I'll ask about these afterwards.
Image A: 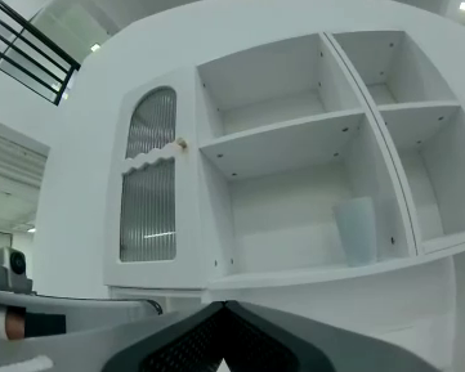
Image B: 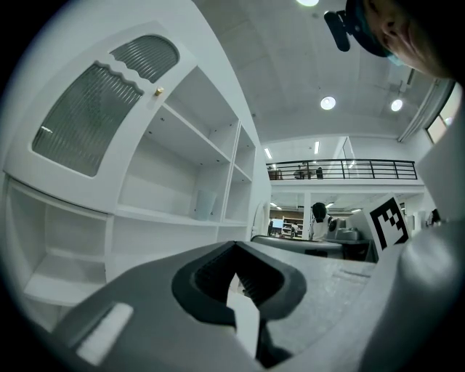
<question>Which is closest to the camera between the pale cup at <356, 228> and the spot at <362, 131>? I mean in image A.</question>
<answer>The pale cup at <356, 228>.</answer>
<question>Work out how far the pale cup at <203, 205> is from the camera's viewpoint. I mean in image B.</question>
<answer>Roughly 45.3 cm.</answer>
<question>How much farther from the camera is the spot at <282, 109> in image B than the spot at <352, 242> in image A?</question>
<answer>323.5 cm.</answer>
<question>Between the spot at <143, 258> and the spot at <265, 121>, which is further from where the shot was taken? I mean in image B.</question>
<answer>The spot at <265, 121>.</answer>
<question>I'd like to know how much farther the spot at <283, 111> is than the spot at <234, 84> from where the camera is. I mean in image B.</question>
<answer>Roughly 250.8 cm.</answer>
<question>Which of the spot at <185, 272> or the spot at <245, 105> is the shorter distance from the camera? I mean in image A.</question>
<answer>The spot at <185, 272>.</answer>
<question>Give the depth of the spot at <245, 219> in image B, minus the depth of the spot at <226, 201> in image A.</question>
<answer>13.7 cm.</answer>
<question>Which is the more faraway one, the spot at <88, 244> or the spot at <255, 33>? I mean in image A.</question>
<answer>The spot at <255, 33>.</answer>
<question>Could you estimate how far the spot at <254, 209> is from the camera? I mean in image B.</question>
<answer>Roughly 149.6 cm.</answer>
